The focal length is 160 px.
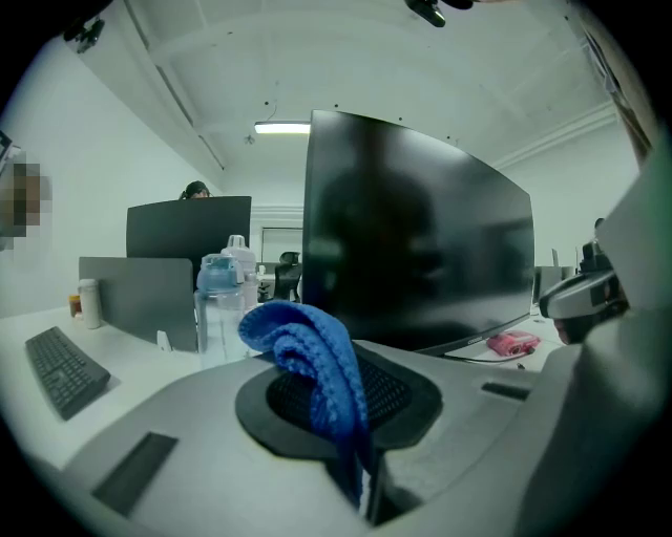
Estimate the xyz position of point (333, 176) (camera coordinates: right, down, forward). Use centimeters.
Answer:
(-0.2, -11.1, 18.2)

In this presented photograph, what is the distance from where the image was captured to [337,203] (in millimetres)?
185

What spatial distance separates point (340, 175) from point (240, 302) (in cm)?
23.6

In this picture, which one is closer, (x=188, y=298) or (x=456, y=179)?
(x=456, y=179)

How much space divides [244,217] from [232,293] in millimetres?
342

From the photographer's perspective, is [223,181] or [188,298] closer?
[188,298]

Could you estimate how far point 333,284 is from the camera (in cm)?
19.0

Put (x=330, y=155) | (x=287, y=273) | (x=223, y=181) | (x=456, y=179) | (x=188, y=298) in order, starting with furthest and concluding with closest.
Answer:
1. (x=223, y=181)
2. (x=287, y=273)
3. (x=188, y=298)
4. (x=456, y=179)
5. (x=330, y=155)

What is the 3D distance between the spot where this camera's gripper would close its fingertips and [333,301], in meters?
0.083

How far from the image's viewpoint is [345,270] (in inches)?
7.52

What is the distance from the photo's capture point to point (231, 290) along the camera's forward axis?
20.9cm

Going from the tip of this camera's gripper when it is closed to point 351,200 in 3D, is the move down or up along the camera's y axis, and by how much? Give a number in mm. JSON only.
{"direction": "up", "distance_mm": 134}

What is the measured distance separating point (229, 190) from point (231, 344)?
12.631 feet

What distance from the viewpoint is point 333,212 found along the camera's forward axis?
0.606ft

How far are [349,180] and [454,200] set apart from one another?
0.576 ft

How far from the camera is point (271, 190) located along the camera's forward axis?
119.58 inches

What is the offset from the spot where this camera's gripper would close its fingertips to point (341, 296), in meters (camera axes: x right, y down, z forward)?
(0.001, -0.016, 0.083)

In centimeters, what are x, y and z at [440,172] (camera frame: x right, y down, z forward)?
(16.8, -14.9, 20.3)

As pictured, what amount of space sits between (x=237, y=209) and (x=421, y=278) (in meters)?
0.534

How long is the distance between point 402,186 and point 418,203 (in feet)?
0.110

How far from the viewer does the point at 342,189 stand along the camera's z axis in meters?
0.184

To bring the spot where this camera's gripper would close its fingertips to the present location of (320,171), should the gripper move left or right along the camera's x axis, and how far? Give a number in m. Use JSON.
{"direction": "left", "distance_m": 0.025}

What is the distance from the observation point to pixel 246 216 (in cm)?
45.8

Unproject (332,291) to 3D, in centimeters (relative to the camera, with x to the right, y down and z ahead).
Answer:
(-0.3, 3.1, 19.0)

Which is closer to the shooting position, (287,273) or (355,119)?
(355,119)

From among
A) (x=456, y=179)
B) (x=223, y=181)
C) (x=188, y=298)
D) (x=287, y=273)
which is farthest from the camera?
(x=223, y=181)

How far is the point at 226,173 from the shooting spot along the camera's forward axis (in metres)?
2.856
